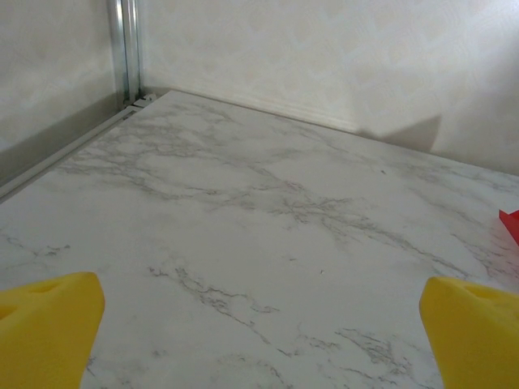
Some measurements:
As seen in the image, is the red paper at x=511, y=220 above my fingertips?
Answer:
Yes
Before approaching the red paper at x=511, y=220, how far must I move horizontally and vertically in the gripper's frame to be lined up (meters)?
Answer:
Right 0.269 m and down 0.121 m
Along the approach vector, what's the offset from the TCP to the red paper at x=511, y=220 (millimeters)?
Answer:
Roughly 218 mm
